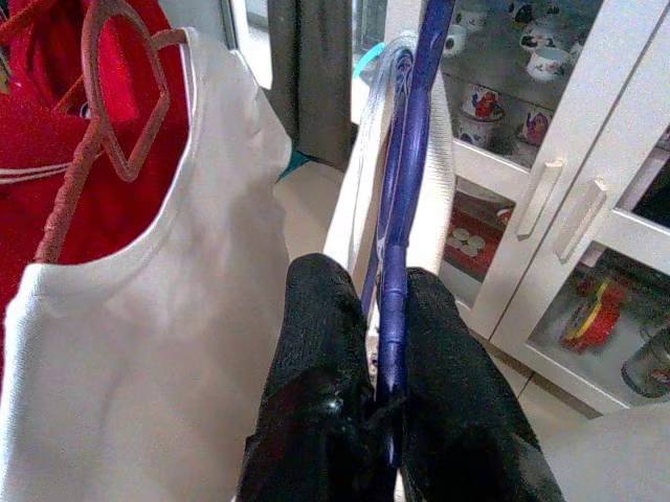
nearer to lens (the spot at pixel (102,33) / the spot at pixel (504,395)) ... the spot at pixel (504,395)
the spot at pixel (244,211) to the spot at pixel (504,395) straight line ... 0.30 m
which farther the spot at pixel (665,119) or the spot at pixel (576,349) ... the spot at pixel (576,349)
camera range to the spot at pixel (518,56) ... 0.68 m
